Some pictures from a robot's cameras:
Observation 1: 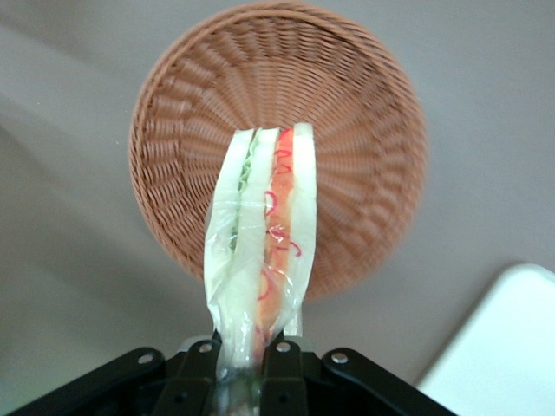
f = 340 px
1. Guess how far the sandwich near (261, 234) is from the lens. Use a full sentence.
Looking through the camera, the sandwich near (261, 234) is about 148mm away.
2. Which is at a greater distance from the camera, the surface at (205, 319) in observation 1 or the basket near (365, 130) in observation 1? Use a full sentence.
Of the surface at (205, 319) in observation 1 and the basket near (365, 130) in observation 1, the more remote from the camera is the surface at (205, 319) in observation 1.
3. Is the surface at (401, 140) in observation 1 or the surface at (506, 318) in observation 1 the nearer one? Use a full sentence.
In the depth comparison of the surface at (401, 140) in observation 1 and the surface at (506, 318) in observation 1, the closer one is the surface at (401, 140) in observation 1.
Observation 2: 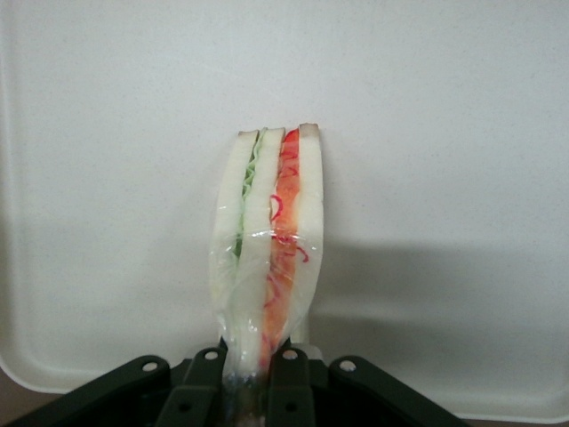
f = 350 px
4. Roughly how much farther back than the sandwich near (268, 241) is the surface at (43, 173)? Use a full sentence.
From the camera, the surface at (43, 173) is more distant than the sandwich near (268, 241) by 78mm.
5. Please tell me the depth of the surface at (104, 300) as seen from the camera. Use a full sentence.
The surface at (104, 300) lies at roughly 220mm from the camera.
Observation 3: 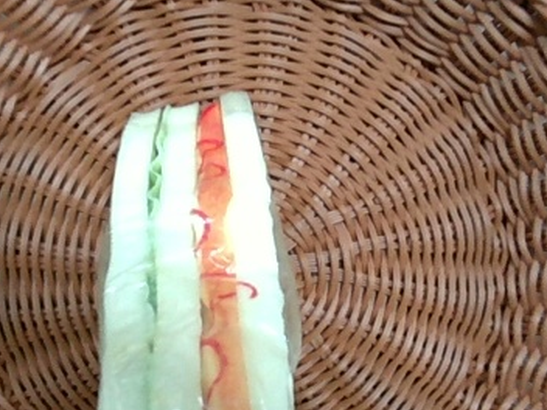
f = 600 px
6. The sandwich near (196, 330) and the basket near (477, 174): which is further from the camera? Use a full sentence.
Comparing the sandwich near (196, 330) with the basket near (477, 174), the object at greater depth is the basket.
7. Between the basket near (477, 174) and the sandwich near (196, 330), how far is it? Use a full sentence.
The basket near (477, 174) lies at a distance from the sandwich near (196, 330) of about 152mm.
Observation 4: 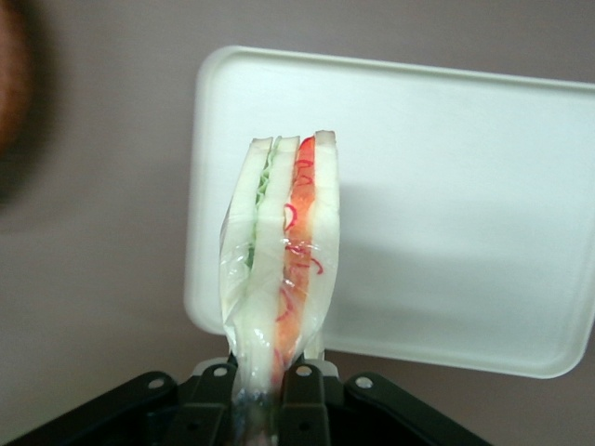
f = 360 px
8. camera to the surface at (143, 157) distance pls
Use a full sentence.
Relative to the camera, the surface at (143, 157) sits at a depth of 339mm.
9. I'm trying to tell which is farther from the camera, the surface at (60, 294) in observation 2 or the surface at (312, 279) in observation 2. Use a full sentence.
Between the surface at (60, 294) in observation 2 and the surface at (312, 279) in observation 2, the more distant from the lens is the surface at (60, 294) in observation 2.
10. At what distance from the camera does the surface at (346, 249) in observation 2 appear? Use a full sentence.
By my estimate, the surface at (346, 249) in observation 2 is 209mm from the camera.
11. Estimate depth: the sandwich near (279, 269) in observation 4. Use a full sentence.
Along the camera's viewing axis, the sandwich near (279, 269) in observation 4 is 138mm out.
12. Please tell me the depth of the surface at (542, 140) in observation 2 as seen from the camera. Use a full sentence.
Looking through the camera, the surface at (542, 140) in observation 2 is about 196mm away.
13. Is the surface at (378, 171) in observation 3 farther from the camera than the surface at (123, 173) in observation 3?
Yes.
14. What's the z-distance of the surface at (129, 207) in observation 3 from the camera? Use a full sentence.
Measured from the camera, the surface at (129, 207) in observation 3 is 173mm away.
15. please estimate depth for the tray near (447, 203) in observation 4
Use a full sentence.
The depth of the tray near (447, 203) in observation 4 is 326mm.
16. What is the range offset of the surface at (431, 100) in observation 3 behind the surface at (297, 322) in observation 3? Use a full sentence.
From the camera, the surface at (431, 100) in observation 3 is more distant than the surface at (297, 322) in observation 3 by 78mm.
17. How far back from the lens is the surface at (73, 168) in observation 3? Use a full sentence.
By my estimate, the surface at (73, 168) in observation 3 is 236mm from the camera.
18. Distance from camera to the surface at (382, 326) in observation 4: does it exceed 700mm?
No.
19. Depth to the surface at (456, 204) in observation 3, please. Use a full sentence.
The distance from the camera to the surface at (456, 204) in observation 3 is 248mm.
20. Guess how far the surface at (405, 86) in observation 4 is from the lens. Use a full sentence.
Looking through the camera, the surface at (405, 86) in observation 4 is about 310mm away.
